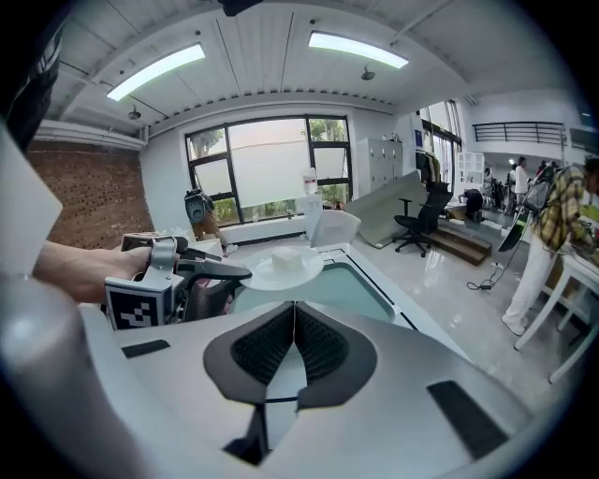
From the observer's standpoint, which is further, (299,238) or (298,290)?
(299,238)

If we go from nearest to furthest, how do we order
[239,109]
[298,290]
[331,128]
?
[298,290] → [239,109] → [331,128]

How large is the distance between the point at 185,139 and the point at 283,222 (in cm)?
282.1

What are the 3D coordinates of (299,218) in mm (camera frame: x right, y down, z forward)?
(49, -319, 2903)

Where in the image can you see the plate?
(284, 282)

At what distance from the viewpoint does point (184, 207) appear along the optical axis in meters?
2.451

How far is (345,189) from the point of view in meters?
3.238

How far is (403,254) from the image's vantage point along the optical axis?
1846 millimetres

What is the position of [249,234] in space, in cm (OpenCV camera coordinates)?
(-100.2, 1.3, 283.8)

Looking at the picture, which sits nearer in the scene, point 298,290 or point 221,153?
point 298,290

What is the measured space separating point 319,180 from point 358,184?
879 mm

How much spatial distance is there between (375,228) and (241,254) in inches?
98.63

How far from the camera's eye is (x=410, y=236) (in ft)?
7.188

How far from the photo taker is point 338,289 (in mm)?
331

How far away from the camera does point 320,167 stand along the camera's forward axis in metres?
2.970

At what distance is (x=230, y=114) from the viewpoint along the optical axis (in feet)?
6.805

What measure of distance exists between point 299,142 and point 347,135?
117.0 cm

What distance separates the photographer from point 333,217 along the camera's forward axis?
901mm
